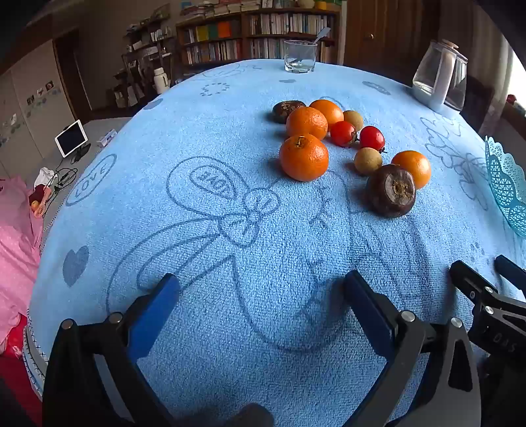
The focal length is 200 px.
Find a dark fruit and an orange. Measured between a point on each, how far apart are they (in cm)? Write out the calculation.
Dark fruit: at (391, 190), depth: about 12.3 cm
Orange: at (304, 156), depth: about 13.7 cm
Gap across the image: about 6.8 cm
Depth gap = 13.7 - 12.3 = 1.4 cm
Distance = sqrt(gap across the image^2 + depth gap^2) = sqrt(6.8^2 + 1.4^2) = 6.9 cm
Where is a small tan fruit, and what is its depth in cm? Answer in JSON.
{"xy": [368, 159], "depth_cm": 14.8}
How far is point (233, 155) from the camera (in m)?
0.177
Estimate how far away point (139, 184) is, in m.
0.154
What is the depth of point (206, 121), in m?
0.215
